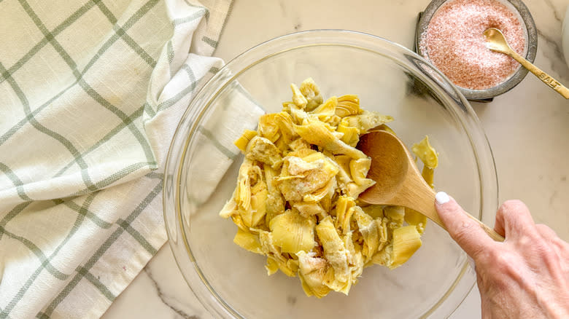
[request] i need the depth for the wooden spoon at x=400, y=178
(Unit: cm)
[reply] roughly 41.5 cm
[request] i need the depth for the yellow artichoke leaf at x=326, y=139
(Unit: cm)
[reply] roughly 40.4 cm
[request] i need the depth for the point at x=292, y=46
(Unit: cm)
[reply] roughly 44.1 cm
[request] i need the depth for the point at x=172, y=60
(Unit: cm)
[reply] roughly 44.2 cm
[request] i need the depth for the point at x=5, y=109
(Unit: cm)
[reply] roughly 46.0 cm
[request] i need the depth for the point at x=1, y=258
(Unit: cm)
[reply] roughly 45.5 cm
